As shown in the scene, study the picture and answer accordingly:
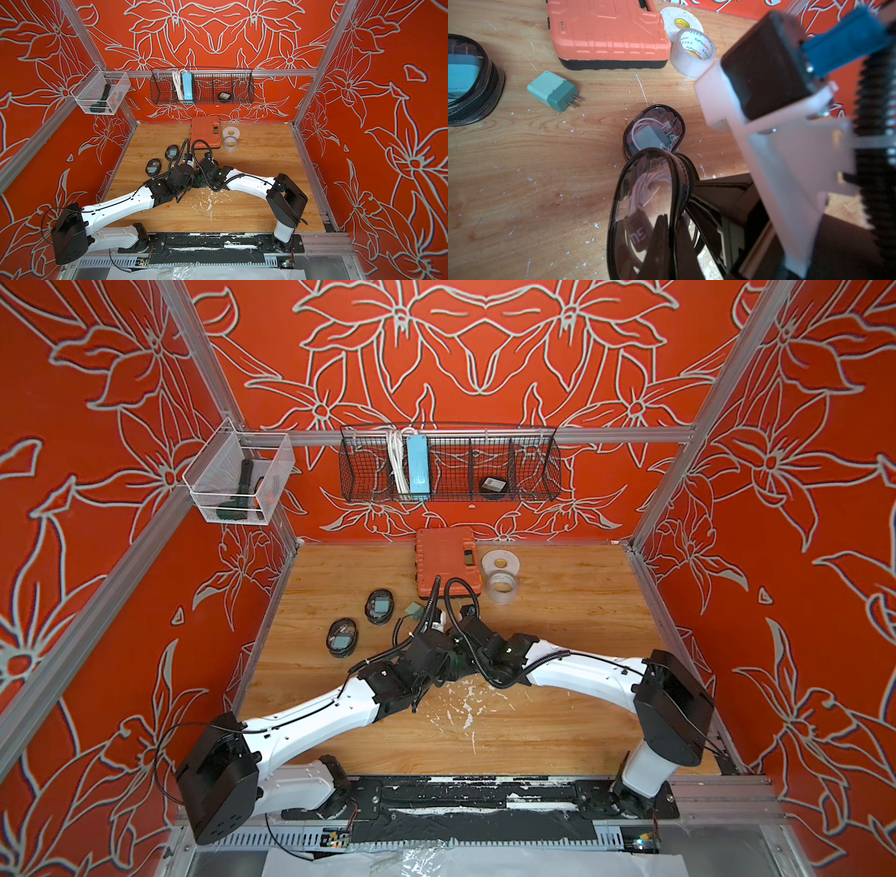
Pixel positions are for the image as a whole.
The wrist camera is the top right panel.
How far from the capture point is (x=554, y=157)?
0.703 feet

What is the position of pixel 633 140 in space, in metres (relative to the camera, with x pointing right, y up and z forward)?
(-0.057, -0.006, 0.220)

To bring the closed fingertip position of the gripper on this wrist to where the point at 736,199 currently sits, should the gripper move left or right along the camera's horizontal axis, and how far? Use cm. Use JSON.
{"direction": "right", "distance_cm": 3.8}

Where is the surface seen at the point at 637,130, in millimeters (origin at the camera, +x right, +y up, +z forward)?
(-55, 6, 228)

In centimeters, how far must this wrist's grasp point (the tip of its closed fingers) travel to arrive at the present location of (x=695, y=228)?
8.1

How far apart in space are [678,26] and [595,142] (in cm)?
33.5

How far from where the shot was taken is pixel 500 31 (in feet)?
0.85

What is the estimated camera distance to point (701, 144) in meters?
0.29

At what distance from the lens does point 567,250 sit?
0.599ft

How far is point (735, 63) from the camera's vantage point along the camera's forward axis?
0.215ft

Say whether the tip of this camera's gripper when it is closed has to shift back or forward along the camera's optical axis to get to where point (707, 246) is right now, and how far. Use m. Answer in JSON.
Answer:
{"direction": "back", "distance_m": 0.024}

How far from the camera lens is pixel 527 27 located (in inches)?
10.87

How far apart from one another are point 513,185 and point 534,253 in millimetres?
78

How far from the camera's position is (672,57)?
0.34m

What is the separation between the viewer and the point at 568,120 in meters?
0.24

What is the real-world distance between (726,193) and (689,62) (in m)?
0.27

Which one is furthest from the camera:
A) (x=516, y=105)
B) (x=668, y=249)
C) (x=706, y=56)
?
(x=706, y=56)

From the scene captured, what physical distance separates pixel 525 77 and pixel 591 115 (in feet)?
0.37

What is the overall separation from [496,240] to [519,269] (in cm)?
3.8

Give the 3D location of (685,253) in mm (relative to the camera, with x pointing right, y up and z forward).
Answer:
(4, -44, 63)

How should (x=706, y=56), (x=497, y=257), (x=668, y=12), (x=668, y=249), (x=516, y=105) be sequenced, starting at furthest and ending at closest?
1. (x=668, y=12)
2. (x=706, y=56)
3. (x=516, y=105)
4. (x=497, y=257)
5. (x=668, y=249)

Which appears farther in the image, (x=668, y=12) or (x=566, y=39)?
(x=668, y=12)

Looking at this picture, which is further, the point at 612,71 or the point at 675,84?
the point at 675,84

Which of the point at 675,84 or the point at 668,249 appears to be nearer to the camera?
the point at 668,249

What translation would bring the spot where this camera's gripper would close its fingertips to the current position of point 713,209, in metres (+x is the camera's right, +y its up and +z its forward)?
(0.025, 0.005, 0.008)

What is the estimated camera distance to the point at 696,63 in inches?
12.53

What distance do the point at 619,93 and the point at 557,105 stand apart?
95mm
